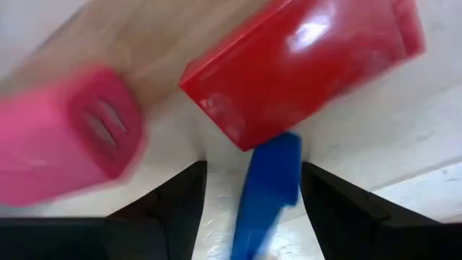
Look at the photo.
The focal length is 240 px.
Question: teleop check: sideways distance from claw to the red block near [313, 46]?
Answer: right by 0.4 in

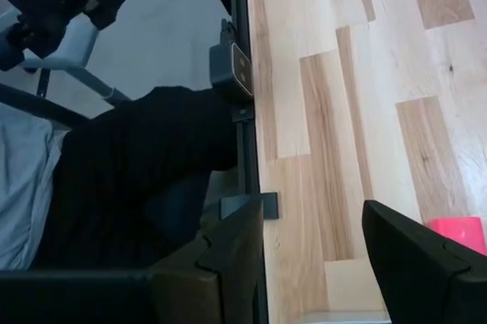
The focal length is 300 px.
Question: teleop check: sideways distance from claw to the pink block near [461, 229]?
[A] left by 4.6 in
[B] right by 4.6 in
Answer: [B] right by 4.6 in

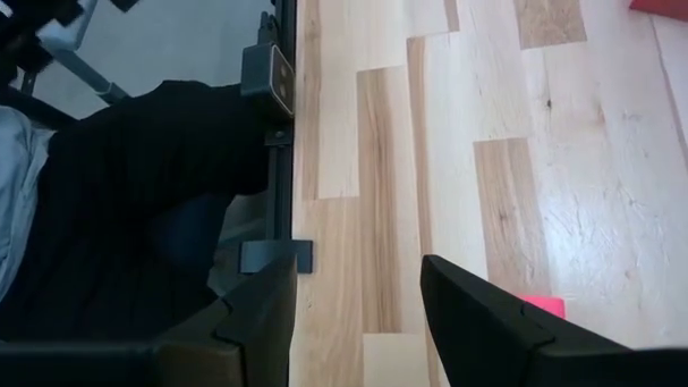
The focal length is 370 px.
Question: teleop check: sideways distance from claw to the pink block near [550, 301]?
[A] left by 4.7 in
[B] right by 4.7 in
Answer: [B] right by 4.7 in

